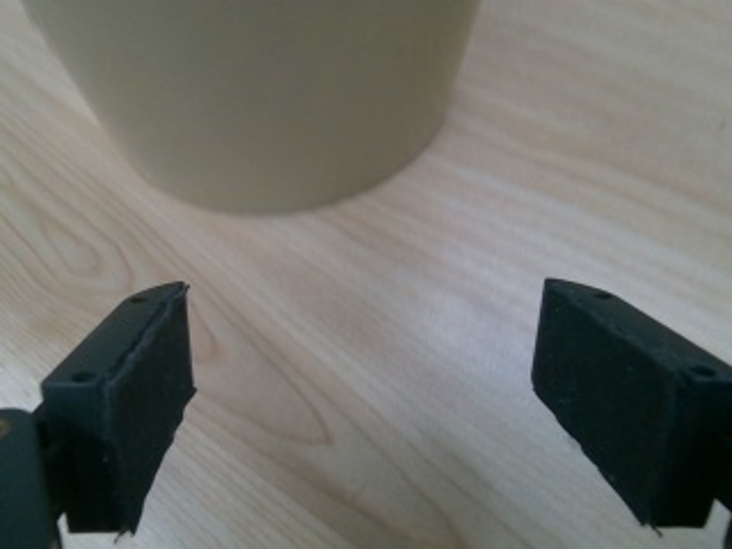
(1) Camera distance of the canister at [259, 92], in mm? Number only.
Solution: 117
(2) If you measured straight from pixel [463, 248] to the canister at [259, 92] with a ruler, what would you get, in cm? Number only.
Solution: 7.6
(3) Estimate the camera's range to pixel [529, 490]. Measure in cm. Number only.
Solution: 12.4
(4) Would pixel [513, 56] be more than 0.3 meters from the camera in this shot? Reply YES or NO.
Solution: NO
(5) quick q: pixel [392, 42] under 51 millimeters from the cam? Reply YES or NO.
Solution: NO
